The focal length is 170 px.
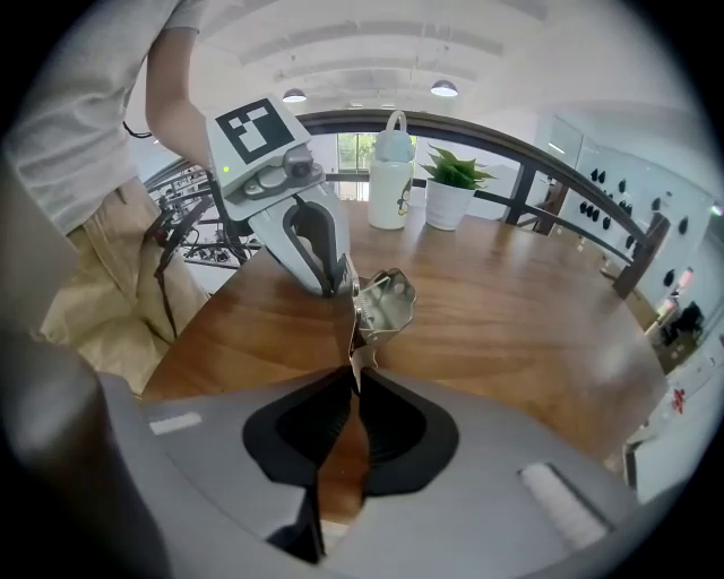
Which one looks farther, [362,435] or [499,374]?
[499,374]

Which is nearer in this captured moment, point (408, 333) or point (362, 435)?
point (362, 435)

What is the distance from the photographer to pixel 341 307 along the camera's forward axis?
18.5cm

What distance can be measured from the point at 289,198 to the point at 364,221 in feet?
0.770

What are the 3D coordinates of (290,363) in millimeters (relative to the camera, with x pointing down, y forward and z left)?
(68, 136, 61)

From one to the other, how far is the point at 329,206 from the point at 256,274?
151mm

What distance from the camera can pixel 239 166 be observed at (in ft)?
0.356

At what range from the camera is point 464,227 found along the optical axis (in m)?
0.364

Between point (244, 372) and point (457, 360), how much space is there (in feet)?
0.633

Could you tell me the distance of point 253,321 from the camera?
167 mm

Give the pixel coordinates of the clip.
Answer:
(385, 302)

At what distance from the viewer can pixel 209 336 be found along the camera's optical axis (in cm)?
14.9

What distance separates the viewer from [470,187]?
0.901ft

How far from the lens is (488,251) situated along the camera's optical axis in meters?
0.288

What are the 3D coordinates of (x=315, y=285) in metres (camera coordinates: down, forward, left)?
(-0.001, 0.162, 0.044)

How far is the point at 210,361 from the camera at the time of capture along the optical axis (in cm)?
12.8

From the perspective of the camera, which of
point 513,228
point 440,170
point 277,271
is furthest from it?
point 513,228

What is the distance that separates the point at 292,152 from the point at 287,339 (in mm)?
174
